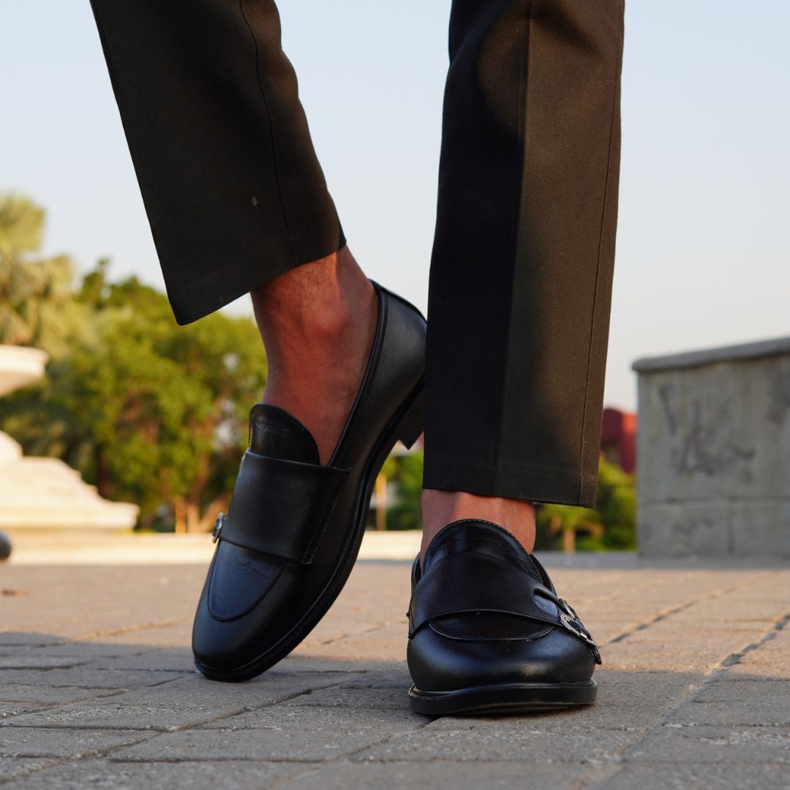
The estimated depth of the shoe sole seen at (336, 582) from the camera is 1134 mm.
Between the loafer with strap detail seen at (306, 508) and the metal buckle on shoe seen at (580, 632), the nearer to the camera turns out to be the metal buckle on shoe.
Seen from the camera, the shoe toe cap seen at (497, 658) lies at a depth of 935 mm.
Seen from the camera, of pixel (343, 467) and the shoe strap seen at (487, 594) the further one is pixel (343, 467).
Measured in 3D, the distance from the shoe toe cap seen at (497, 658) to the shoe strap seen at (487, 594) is 42 mm.
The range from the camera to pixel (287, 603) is 1111 mm.
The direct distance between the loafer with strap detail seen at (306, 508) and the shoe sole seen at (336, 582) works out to 51 mm.
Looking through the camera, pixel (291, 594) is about 1113 mm away.
